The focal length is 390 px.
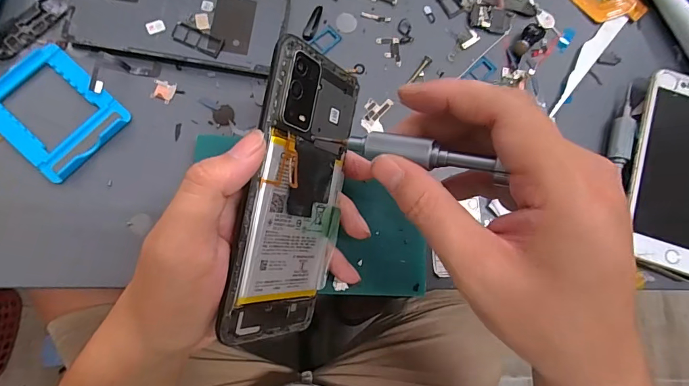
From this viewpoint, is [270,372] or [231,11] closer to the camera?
[231,11]

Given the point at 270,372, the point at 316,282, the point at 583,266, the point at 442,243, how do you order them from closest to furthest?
the point at 583,266, the point at 442,243, the point at 316,282, the point at 270,372

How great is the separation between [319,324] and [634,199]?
0.804m

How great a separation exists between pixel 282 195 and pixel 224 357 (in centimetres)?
38.8

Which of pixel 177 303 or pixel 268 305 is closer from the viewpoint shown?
pixel 177 303

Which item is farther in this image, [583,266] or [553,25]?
[553,25]

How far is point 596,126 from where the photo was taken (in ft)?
1.084

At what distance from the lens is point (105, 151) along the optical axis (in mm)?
285

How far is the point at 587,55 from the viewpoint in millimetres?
336

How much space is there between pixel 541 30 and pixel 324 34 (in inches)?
6.92

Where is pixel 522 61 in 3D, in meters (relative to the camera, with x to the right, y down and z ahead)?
(0.149, -0.110, 0.333)

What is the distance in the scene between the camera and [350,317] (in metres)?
0.975

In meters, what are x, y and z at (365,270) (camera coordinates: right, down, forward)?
(0.014, 0.054, 0.274)

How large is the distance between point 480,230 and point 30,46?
1.104 ft

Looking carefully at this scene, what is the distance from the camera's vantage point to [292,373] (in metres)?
0.539

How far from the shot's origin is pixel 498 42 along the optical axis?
1.085 ft

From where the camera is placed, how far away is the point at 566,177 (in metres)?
0.150

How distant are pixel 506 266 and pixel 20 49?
0.355 meters

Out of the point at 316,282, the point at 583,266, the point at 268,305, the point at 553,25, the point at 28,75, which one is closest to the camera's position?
the point at 583,266

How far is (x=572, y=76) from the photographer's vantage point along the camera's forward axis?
13.01 inches

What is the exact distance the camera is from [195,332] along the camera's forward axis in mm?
190

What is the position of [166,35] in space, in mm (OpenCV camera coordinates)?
(-134, -119, 296)

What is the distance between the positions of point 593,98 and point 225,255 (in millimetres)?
322
